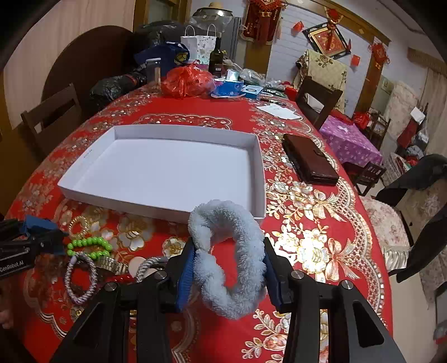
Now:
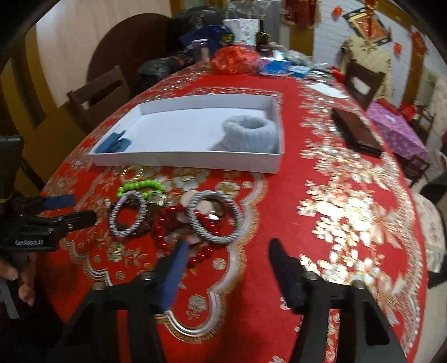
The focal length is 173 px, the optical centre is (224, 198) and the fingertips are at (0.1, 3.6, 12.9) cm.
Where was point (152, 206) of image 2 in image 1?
[102, 270]
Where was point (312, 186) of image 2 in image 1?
[263, 235]
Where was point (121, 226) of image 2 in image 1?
[77, 290]
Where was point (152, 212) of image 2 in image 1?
[104, 276]
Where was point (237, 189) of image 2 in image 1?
[184, 246]
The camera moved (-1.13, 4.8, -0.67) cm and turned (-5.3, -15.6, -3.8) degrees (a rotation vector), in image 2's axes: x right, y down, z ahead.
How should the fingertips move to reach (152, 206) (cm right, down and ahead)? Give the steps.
Same point in image 1: (102, 270)
Lens distortion: too large to triangulate
Estimated depth ~ 19.0 cm
Right of the camera ~ -8.5 cm
Down from the camera ~ 1.0 cm
From the fingertips = (right, down, depth) - fingertips = (-8.5, 1.0, 19.0) - (0.1, 3.6, 12.9) = (-8.6, -2.6, 6.1) cm
Between the fingers? no
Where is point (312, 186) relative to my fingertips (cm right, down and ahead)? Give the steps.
Same point in image 1: (263, 235)
Lens distortion: small
Without the rotation = (263, 235) rotated by (5.3, 15.6, 3.8) degrees = (314, 226)
Parallax in y = 226 - 186 = 40 px
Pixels from centre = 226 - 198 = 28 px
Depth = (focal length * move down - pixels from centre * move ahead) / parallax = (173 * 4.8 - 28 * (-0.67)) / 40 = (830.4 - (-18.76)) / 40 = 849.16 / 40 = 21.2 cm
Right of the camera ~ 11.9 cm
Down from the camera ~ -1.6 cm
From the fingertips = (right, down, depth) - fingertips = (11.9, -1.6, 21.2) - (0.1, 3.6, 12.9) = (11.8, -5.2, 8.3) cm
Between the fingers? no
